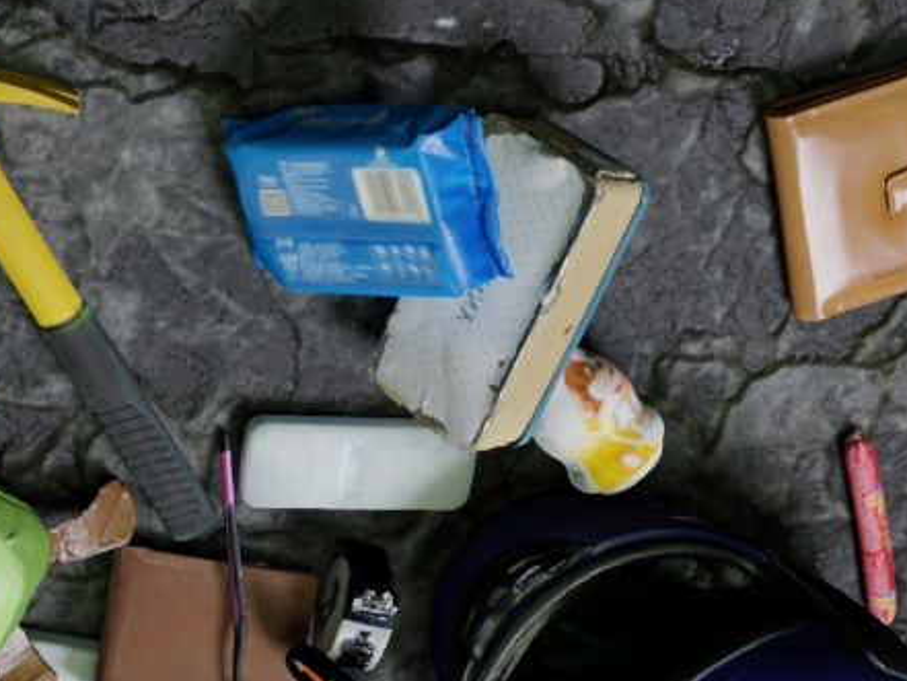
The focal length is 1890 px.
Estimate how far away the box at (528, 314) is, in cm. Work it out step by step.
Endpoints: (576, 136), (435, 432)
Real size ~ 17.3 cm
Size in the image = sqrt((576 - 435)**2 + (432 - 136)**2) = 328 px
Depth = focal length * real size / size in the image = 1890 * 17.3 / 328 = 99.7 cm
